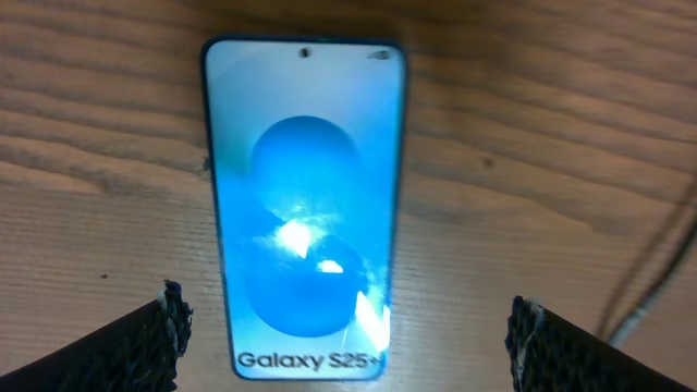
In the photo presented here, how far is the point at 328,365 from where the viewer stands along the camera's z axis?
0.563 feet

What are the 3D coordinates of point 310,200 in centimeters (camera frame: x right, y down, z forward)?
(-1.6, 0.2, 14.4)

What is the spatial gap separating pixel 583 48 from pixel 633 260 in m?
0.107

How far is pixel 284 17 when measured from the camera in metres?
0.131

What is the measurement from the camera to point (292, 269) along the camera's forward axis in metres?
0.153

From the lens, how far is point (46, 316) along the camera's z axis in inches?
6.57

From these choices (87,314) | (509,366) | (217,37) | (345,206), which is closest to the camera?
(217,37)

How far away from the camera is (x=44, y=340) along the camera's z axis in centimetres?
17.1

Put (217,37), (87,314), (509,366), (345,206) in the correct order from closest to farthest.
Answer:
(217,37) → (345,206) → (87,314) → (509,366)

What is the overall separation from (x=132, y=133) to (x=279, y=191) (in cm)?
6.4

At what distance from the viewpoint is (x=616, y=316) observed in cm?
18.2

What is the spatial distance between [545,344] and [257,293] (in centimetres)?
11.4

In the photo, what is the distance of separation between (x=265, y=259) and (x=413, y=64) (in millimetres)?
100

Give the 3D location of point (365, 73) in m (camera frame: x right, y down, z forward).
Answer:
(0.005, -0.045, 0.128)

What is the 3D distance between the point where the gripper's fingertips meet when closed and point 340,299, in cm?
6.6

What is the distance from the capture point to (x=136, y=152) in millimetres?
144

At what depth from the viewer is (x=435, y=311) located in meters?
0.176

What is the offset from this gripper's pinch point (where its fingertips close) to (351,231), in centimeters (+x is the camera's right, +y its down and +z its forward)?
(0.1, -1.9, 5.4)

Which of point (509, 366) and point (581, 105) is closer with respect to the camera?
point (581, 105)

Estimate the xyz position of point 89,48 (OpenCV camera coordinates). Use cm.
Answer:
(-9.8, -5.6, 13.1)

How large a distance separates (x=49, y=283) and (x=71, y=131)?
7.5 centimetres

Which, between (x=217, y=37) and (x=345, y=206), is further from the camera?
(x=345, y=206)

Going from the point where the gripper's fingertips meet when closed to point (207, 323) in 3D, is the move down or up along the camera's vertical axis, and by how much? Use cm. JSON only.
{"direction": "down", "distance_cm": 2.9}

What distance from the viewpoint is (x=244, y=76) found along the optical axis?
127 mm

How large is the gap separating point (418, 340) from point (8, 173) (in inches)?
7.82

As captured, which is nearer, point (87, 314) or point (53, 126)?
point (53, 126)

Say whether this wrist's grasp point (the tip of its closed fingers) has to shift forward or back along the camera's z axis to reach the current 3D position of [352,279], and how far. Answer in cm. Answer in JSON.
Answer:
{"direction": "forward", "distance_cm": 6.1}
